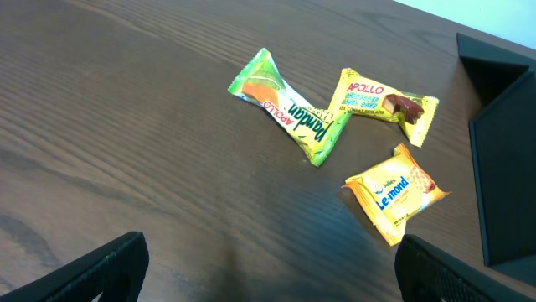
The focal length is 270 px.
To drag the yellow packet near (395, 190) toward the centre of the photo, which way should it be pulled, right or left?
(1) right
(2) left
(2) left
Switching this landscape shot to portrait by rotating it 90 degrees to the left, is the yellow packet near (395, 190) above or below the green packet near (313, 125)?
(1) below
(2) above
(2) above
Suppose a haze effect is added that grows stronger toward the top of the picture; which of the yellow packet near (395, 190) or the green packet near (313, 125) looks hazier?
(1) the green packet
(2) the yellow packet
(1) the green packet
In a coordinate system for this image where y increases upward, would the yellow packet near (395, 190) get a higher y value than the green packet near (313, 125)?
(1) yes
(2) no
(2) no
